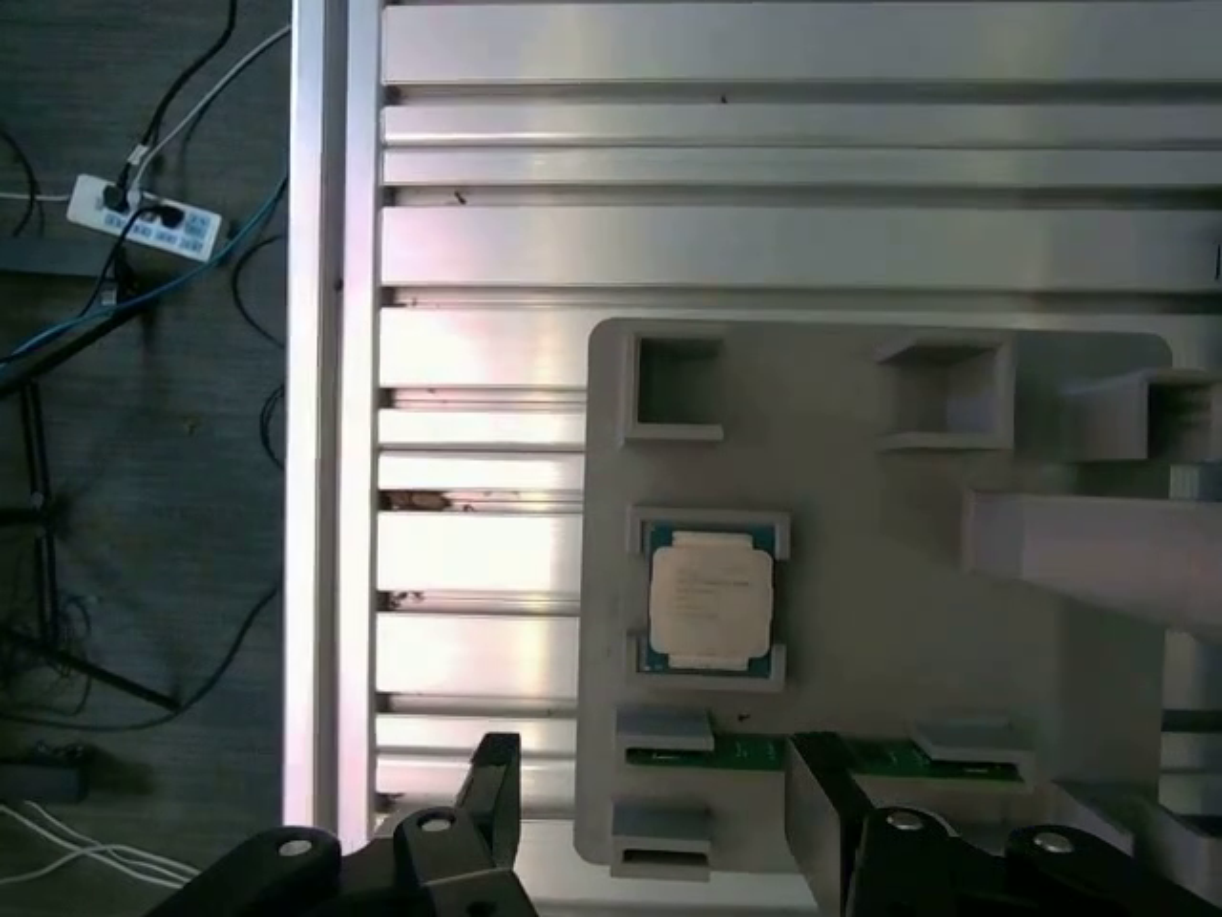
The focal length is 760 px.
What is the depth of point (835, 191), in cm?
29.0
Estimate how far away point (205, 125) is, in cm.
115.1
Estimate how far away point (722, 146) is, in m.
0.292
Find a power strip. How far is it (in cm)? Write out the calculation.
Position in the image: (193, 239)
Endpoints: (71, 196), (217, 240)
Apparent size = sqrt((217 - 71)^2 + (240 - 196)^2) = 152 px
True size ≈ 24.0 cm
Depth = focal length * true size / apparent size = 760 * 24.0 / 152 = 120.0 cm
